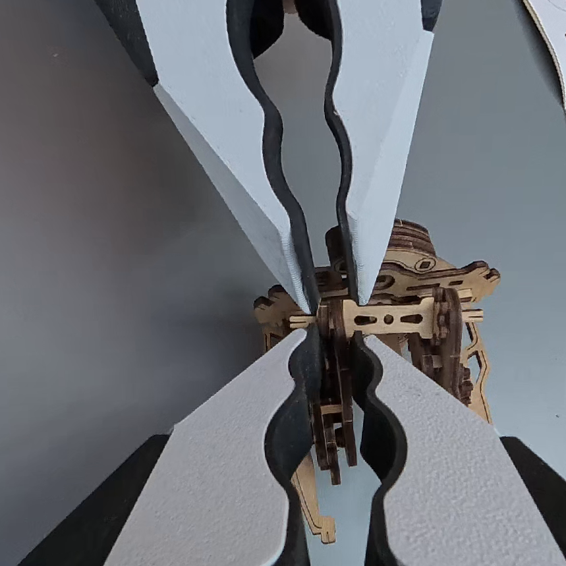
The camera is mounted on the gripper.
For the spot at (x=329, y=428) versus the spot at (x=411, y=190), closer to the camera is the spot at (x=329, y=428).
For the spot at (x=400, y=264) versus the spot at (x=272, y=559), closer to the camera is the spot at (x=272, y=559).
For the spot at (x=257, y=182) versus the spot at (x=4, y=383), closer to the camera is the spot at (x=257, y=182).
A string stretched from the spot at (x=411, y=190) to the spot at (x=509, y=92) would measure 3 in.
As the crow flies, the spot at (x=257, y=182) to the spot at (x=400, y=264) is 2 in.
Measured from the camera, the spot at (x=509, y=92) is 11 in away.
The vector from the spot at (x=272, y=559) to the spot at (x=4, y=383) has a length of 6 in.
